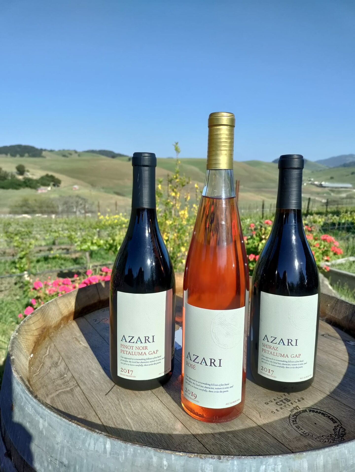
Counting whichever dimension is longest, which is bigger, the shiraz bottle at (286, 294) or the white wine label at (213, 356)?
The shiraz bottle.
Counting whichever dimension is longest, which is bigger, the wine bottle at (216, 290) or the dark wine bottle at (142, 292)?
The wine bottle.
Which sits closer to the camera, the white wine label at (213, 356) or the dark wine bottle at (142, 292), in this frame?
The white wine label.
For this image, determine the depth of the wine bottle at (216, 290).
50 cm.
How much distance lies between the dark wine bottle at (142, 292) and the wine bottle at (216, 290), point to point?
11 cm.
I need the width of the dark wine bottle at (142, 292).
8 cm.
